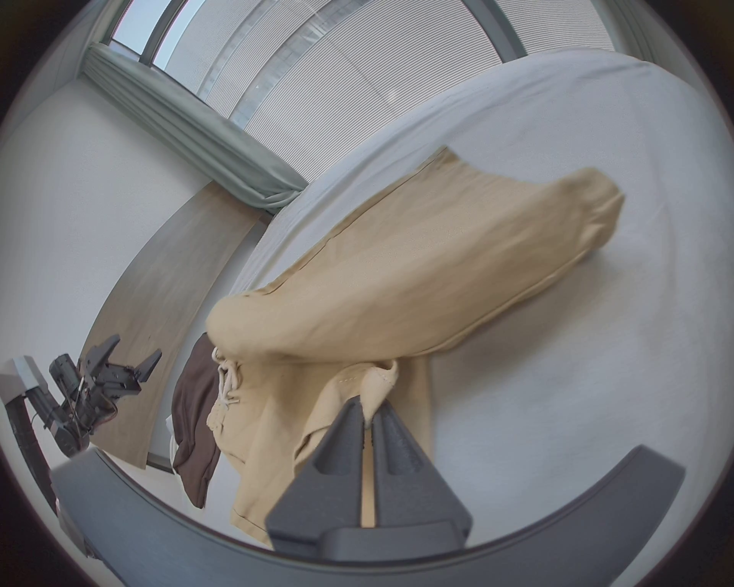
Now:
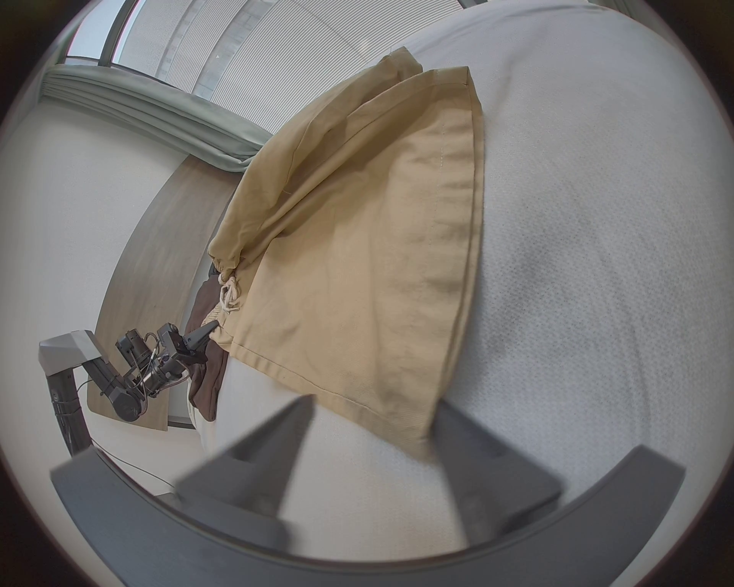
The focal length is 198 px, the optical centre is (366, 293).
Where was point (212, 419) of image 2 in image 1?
[200, 506]
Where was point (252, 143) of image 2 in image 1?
[277, 180]
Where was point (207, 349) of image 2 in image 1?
[198, 428]
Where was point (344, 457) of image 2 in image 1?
out of view
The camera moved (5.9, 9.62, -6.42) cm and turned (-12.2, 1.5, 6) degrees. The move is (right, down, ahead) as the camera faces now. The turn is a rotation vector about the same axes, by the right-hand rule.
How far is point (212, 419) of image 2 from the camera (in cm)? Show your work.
Same point in image 1: (200, 506)
Lens distortion: too large to triangulate
Depth by eye ≈ 27.9 cm
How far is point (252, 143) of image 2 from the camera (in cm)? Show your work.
Same point in image 1: (277, 180)
Lens distortion: too large to triangulate
Depth by eye ≈ 88.5 cm
